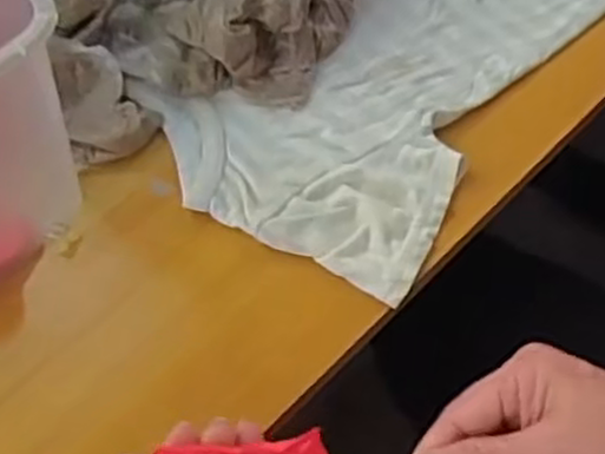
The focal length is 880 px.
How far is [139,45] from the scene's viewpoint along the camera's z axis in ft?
1.819

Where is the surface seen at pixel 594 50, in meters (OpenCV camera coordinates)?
(0.181, -0.110, 0.533)

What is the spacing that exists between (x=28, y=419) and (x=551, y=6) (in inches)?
15.40

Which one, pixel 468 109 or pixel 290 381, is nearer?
pixel 290 381

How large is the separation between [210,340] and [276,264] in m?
0.053

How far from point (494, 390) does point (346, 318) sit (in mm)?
110

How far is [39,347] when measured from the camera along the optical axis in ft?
1.560

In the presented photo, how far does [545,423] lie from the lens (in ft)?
1.141

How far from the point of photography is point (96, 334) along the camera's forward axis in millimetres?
475

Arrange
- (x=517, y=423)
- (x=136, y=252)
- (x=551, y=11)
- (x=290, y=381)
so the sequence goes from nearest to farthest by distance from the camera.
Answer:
(x=517, y=423)
(x=290, y=381)
(x=136, y=252)
(x=551, y=11)

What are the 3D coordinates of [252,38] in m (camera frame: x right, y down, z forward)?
(-0.029, -0.112, 0.531)

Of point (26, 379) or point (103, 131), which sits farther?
point (103, 131)

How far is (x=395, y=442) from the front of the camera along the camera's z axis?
0.630 m

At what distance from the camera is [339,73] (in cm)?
53.9

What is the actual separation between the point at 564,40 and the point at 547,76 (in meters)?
0.029

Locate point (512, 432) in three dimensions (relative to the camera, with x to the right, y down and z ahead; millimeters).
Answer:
(89, 87, 363)

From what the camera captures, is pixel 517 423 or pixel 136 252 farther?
pixel 136 252

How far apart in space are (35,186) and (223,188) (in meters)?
0.104

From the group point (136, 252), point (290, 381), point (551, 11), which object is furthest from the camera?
point (551, 11)

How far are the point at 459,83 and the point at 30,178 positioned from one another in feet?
0.831

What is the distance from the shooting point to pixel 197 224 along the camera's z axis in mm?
494

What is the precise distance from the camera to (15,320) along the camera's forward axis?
48.7 cm

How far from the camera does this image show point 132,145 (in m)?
0.517
